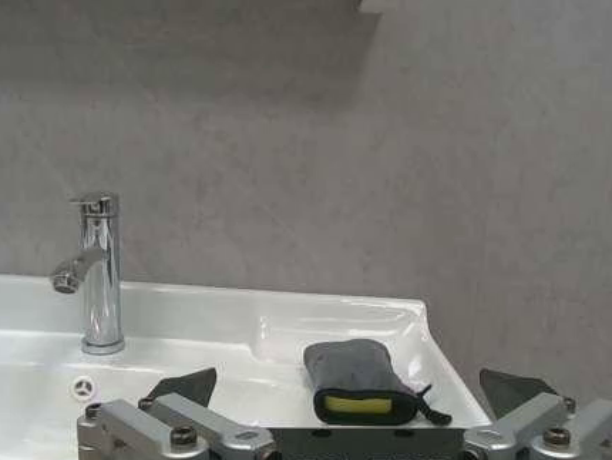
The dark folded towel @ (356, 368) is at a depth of 55.2cm.
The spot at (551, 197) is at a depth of 73.3cm.
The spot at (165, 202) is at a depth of 72.5cm.
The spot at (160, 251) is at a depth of 73.3cm.
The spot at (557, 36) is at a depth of 70.5cm.
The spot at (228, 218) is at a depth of 72.9cm.
